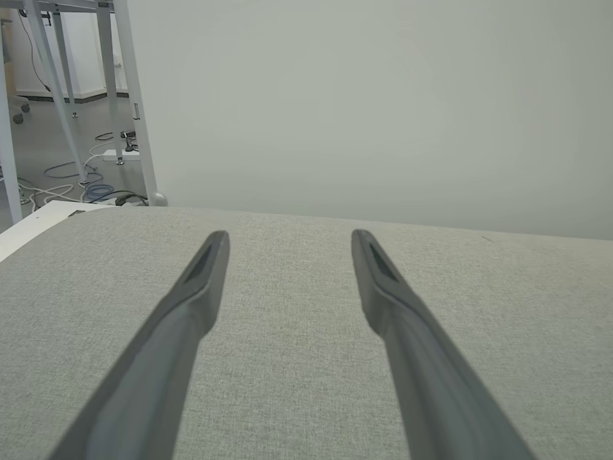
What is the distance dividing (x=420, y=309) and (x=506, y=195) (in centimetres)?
72.6

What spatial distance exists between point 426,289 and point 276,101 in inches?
17.73

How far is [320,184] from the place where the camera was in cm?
69.8

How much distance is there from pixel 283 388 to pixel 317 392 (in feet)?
0.08

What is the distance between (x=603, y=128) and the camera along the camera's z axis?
593 mm

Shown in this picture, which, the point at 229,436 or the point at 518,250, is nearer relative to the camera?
the point at 229,436

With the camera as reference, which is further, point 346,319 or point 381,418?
point 346,319

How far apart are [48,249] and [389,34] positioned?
615mm

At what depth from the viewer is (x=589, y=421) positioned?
239 millimetres

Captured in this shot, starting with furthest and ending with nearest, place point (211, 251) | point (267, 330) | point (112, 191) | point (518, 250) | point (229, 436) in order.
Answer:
point (112, 191) → point (518, 250) → point (267, 330) → point (229, 436) → point (211, 251)

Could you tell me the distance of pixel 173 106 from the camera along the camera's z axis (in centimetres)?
62.1

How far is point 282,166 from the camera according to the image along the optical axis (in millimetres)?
680

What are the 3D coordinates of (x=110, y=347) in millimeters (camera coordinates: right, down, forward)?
(-165, 99, 249)

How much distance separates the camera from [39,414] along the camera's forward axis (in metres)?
0.20

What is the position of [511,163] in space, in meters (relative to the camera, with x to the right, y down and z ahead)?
(0.407, -0.133, 0.642)

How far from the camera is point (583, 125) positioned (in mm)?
593

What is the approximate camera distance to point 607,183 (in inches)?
25.71

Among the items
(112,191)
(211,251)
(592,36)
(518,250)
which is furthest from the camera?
(112,191)

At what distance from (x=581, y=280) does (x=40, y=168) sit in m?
1.99

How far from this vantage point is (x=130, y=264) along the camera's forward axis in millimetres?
339

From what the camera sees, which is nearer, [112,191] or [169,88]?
[169,88]

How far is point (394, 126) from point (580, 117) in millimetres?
331

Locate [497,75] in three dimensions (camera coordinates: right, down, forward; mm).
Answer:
(334, -271, 555)
